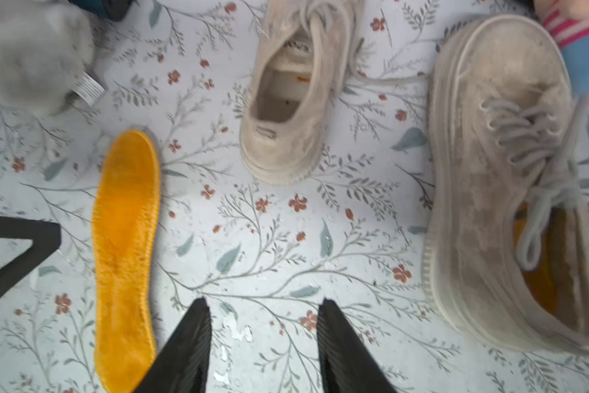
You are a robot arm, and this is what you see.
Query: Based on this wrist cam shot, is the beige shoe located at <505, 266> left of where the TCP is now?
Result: no
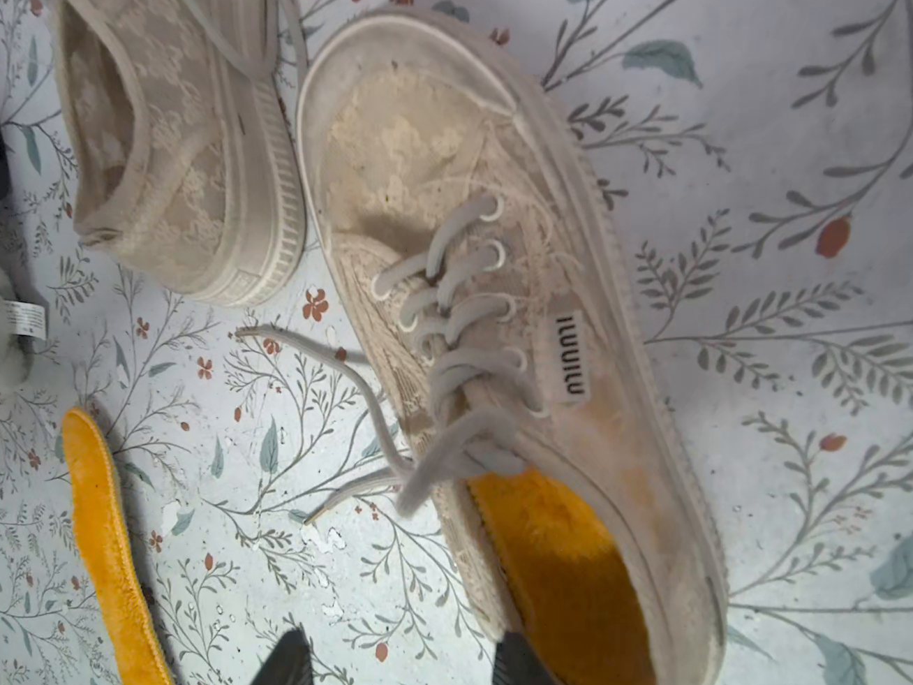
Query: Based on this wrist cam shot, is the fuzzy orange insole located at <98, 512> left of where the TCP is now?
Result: yes
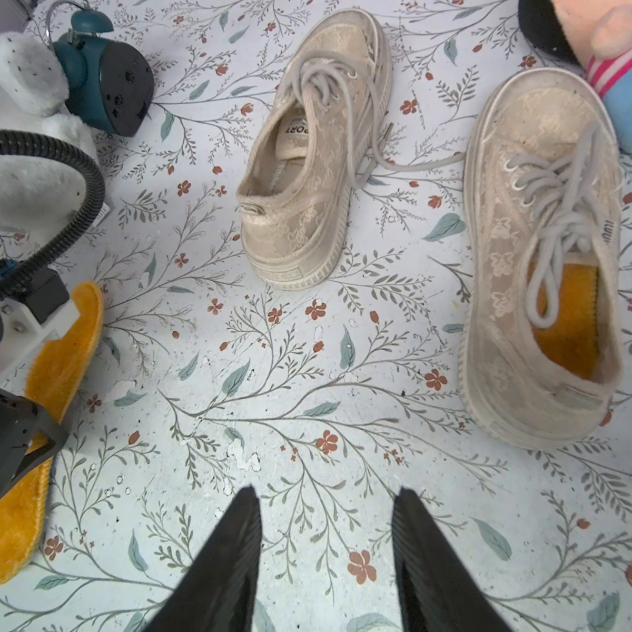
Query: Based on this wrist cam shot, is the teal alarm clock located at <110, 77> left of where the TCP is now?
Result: yes
